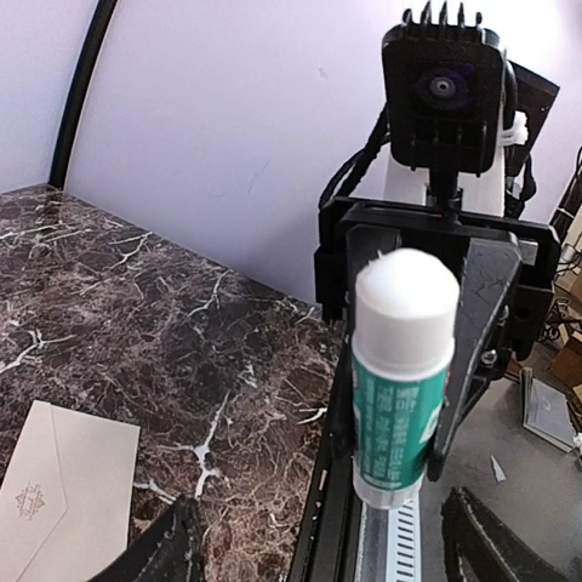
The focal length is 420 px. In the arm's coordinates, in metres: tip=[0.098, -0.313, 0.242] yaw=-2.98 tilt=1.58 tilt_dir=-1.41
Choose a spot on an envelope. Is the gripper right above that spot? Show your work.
Envelope: pixel (60, 497)
Spot straight below the gripper: below the picture
Offset right in the picture ≈ -0.127 m
Offset up in the picture ≈ 0.108 m
Picture right, in the arm's axes = (cos(yaw), sin(yaw)) = (cos(-2.98), sin(-2.98)) = (-0.987, -0.161)
Picture up, in the arm's axes = (-sin(yaw), cos(yaw)) = (0.161, -0.987)
Move = offset right × picture right + offset up × picture up = -0.127 × (-0.987, -0.161) + 0.108 × (0.161, -0.987) = (0.143, -0.086) m
New position = tip + move = (0.098, -0.313) + (0.143, -0.086) = (0.241, -0.399) m
Length of the move = √(0.143² + (-0.086)²) = 0.167 m
Lined up (within 0.02 m)? 0.167 ≥ 0.02, so no
